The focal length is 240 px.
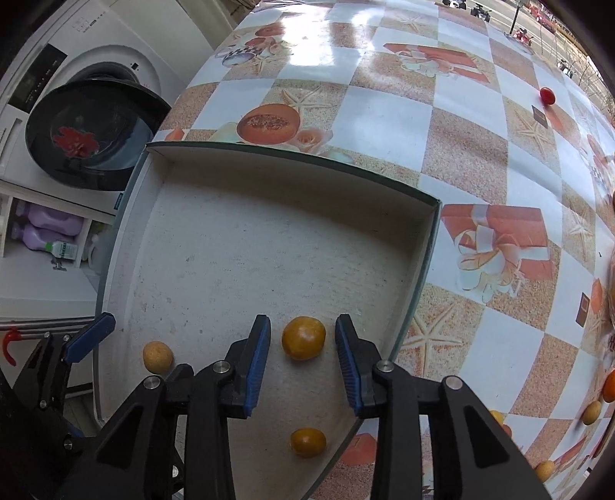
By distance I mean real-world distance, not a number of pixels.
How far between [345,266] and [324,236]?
0.069 feet

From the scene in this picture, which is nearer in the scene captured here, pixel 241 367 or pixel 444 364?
pixel 241 367

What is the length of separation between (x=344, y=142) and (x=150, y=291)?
0.187 metres

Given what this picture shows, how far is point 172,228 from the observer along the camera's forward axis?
16.5 centimetres

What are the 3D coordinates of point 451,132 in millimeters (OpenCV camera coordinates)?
(105, -92, 123)

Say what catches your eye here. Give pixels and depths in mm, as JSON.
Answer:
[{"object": "yellow tomato", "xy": [304, 338], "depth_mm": 113}]

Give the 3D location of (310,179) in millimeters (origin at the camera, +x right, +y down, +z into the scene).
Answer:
(5, -47, 127)

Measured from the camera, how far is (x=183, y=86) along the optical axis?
2.173 ft

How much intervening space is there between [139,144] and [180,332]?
0.708 meters

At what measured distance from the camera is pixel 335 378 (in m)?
0.125

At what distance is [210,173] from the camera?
0.526 ft

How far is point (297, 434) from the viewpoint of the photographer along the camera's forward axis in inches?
4.50

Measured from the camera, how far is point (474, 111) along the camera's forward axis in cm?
11.8

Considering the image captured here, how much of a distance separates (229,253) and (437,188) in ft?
0.455

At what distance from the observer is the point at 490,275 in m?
0.111

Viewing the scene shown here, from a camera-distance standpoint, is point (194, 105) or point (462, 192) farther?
point (194, 105)

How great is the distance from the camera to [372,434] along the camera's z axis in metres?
0.118

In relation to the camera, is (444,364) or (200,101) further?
(200,101)
